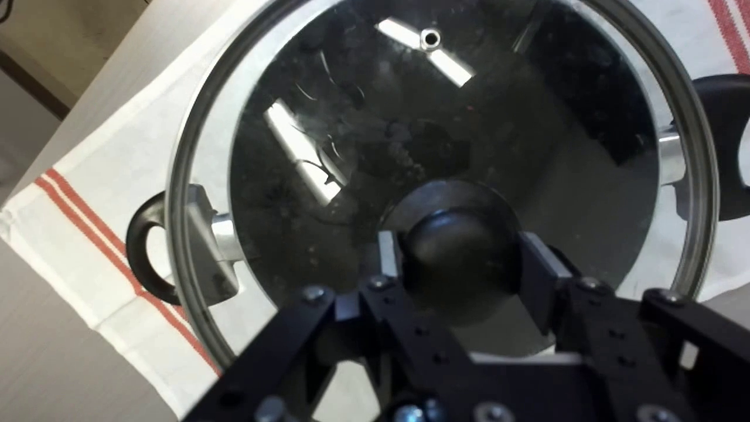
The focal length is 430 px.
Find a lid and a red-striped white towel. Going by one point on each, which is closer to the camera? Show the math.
Lid: at (389, 112), depth: about 19.3 cm
Red-striped white towel: at (63, 218), depth: about 39.4 cm
Compare the depths: 19.3 < 39.4
Closer to the camera: lid
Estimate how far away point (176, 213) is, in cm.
20.2
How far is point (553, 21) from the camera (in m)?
0.185
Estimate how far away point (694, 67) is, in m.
0.315
